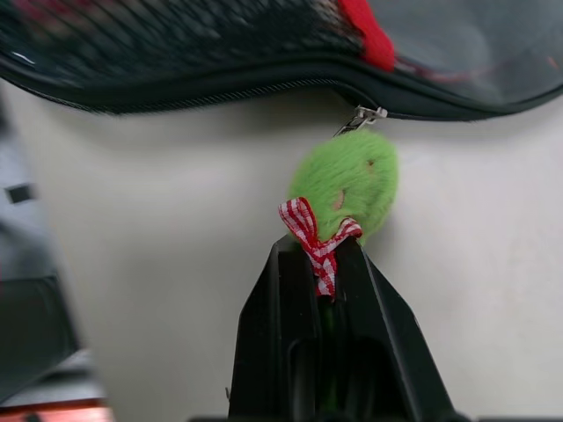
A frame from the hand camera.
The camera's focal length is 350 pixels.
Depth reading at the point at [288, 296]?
2.6 inches
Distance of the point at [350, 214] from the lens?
3.3 inches
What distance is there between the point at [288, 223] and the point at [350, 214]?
0.6 inches
